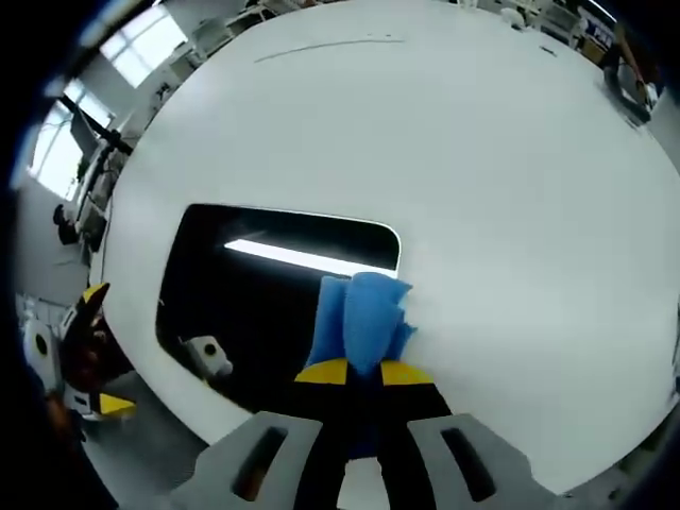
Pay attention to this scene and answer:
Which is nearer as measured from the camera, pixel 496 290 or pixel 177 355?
pixel 496 290

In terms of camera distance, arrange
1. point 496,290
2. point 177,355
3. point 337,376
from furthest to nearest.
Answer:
point 177,355 > point 496,290 > point 337,376

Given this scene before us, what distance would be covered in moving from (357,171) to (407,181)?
0.132ft

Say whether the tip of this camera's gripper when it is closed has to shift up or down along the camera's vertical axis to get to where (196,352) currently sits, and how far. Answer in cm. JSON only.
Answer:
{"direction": "down", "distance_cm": 2.8}

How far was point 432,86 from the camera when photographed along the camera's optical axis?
185mm

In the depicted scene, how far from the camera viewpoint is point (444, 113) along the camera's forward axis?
17.2 centimetres

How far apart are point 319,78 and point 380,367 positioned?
319mm

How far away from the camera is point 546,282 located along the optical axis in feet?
0.40

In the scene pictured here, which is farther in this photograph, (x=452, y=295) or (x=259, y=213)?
(x=259, y=213)

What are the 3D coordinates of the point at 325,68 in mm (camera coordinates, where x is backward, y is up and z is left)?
(-226, 266, 41)

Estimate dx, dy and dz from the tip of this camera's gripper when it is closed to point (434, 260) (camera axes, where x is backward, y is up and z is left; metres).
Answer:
(-0.015, 0.054, -0.041)

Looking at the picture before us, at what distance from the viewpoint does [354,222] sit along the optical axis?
0.495ft

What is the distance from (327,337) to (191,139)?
36.0cm

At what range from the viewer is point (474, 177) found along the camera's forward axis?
0.15 meters

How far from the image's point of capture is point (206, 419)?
5.49 inches

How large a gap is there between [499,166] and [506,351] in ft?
0.48

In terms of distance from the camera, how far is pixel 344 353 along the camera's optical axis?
0.11 metres

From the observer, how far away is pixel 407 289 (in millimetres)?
115

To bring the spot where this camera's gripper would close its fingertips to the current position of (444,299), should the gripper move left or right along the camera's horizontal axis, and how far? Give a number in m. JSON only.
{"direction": "right", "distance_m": 0.046}

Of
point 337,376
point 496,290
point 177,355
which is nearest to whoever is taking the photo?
point 337,376

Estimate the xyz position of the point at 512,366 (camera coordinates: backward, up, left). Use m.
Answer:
(-0.114, -0.074, -0.109)

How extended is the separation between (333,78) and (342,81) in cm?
1.9

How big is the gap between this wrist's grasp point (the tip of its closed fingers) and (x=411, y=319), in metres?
0.03

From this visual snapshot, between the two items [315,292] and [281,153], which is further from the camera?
[281,153]

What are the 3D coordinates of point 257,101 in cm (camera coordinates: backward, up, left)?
(-23.1, 21.8, 13.4)

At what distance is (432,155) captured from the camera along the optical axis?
16.2 cm
